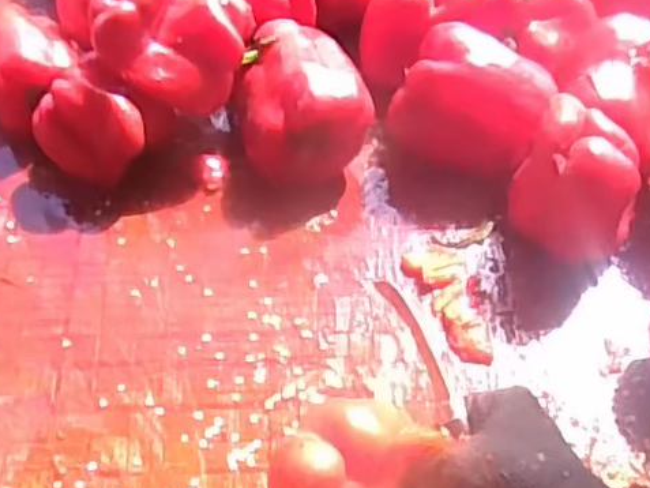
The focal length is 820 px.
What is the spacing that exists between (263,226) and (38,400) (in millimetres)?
191

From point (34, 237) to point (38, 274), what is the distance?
0.034 m

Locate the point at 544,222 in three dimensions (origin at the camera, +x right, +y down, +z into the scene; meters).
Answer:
(0.145, -0.014, 0.543)

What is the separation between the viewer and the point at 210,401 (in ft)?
1.642

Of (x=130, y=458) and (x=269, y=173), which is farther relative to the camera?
(x=269, y=173)

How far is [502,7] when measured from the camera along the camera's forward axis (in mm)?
623

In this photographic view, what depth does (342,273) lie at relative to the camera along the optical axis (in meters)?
0.557

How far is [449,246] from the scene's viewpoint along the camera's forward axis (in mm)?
571

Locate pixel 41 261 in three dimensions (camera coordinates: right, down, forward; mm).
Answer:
(-198, 12, 567)

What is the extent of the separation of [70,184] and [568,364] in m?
0.377

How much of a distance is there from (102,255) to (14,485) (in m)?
0.169

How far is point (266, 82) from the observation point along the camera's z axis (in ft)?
1.933

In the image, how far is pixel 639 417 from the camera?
0.493 meters

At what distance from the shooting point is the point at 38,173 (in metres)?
0.631

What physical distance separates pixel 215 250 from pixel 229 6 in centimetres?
17.3

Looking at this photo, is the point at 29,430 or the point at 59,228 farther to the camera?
the point at 59,228

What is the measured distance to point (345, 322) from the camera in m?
0.534

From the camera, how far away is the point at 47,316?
0.537 m

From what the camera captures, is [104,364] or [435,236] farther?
[435,236]

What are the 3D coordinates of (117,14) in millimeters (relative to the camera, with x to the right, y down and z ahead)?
(-139, -154, 549)

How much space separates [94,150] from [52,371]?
155mm
